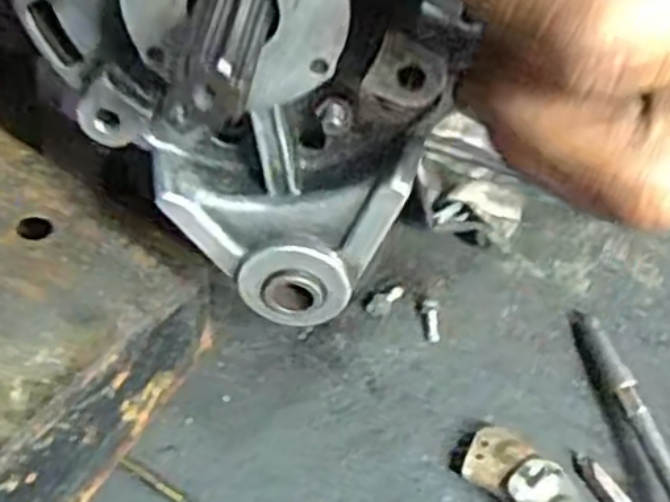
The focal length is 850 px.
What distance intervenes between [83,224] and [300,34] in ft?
0.46

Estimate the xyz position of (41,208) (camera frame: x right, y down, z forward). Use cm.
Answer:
(-9.9, -1.4, 28.1)

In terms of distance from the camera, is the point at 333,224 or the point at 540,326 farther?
the point at 540,326

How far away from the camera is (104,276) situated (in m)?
0.27

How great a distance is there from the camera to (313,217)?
206mm

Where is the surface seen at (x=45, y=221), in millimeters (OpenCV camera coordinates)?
(-97, -10, 277)

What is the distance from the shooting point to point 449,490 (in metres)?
0.33

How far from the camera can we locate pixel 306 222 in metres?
0.21

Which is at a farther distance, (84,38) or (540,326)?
(540,326)

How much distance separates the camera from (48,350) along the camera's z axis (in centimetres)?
24.2

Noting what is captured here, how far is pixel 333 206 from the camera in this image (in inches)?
8.01

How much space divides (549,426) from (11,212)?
222 millimetres

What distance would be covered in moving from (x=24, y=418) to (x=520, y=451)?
0.615ft

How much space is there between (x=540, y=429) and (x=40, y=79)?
10.06 inches

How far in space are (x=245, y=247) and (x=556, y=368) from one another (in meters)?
0.20

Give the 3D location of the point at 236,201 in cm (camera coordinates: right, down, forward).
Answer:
(-2.4, -1.2, 20.8)

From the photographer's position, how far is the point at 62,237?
10.82 inches

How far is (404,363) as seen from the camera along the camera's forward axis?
35.6 centimetres

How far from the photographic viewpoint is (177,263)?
281mm
